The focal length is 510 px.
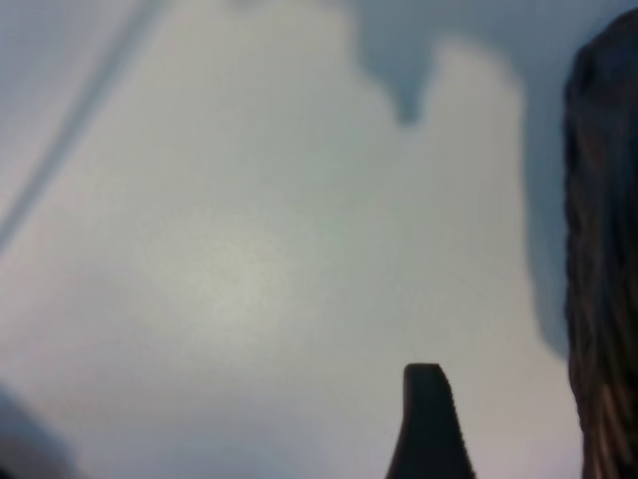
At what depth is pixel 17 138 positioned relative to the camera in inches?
6.83

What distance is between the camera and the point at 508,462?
0.223m

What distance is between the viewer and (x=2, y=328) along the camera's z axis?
20.0 centimetres
